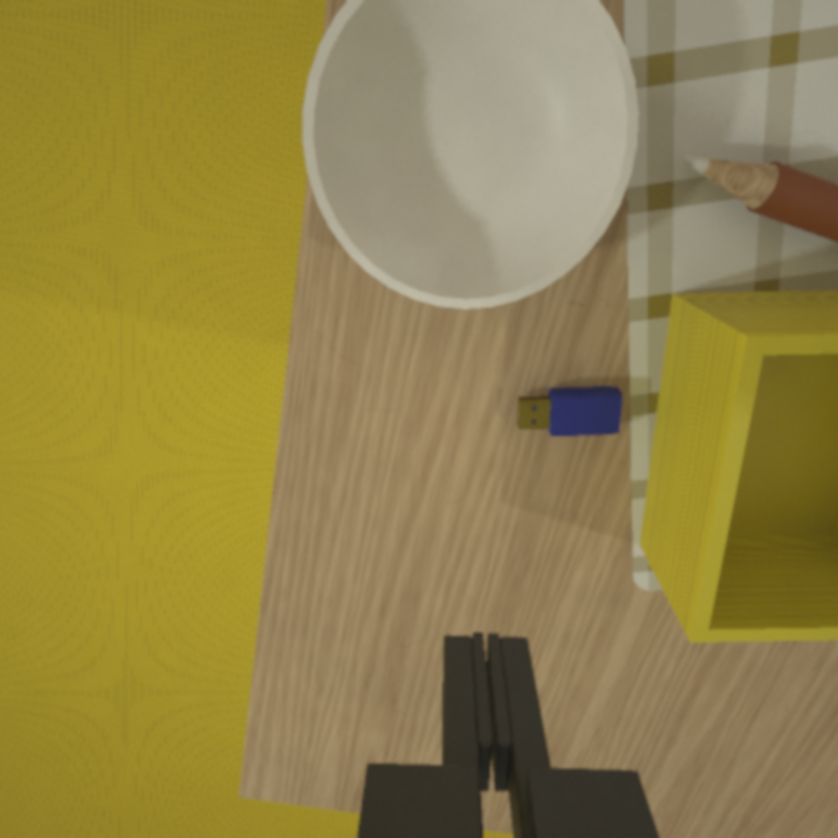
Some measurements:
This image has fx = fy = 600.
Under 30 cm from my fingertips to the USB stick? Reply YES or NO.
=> YES
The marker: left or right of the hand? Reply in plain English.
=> From what I can see, right.
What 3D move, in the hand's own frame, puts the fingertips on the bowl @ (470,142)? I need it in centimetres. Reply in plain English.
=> 0.1 cm left, 10.3 cm up and 11.3 cm forward to get there.
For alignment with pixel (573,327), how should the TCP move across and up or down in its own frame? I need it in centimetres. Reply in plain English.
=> The offset is 3.8 cm right and 4.1 cm up.
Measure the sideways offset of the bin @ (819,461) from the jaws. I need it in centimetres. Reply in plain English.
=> 14.0 cm right, approximately.
